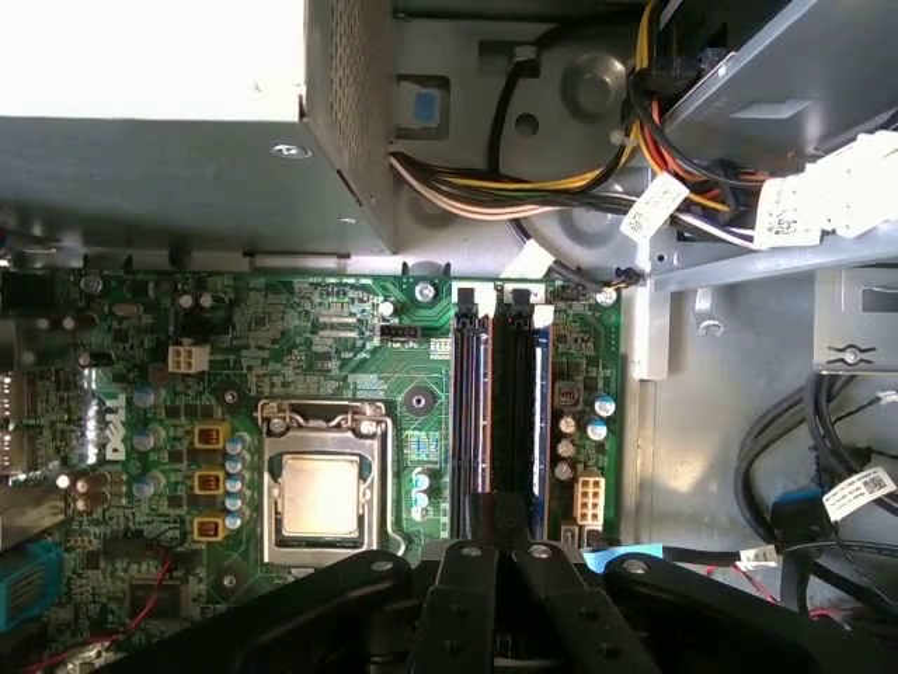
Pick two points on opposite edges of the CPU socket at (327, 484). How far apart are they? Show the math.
Physical span ≈ 4.9 cm
Endpoints: (263, 484), (387, 484)
Span in the image = 387 - 263 = 124 px
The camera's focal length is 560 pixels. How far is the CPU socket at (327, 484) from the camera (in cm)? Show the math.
Depth = focal length * physical span / span in the image = 560 * 4.9 / 124 = 22.1 cm
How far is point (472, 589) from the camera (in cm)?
9.9
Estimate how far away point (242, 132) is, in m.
0.083
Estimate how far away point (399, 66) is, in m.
0.227
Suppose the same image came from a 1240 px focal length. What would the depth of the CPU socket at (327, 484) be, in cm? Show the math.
Depth = focal length * physical span / span in the image = 1240 * 4.9 / 124 = 49.0 cm
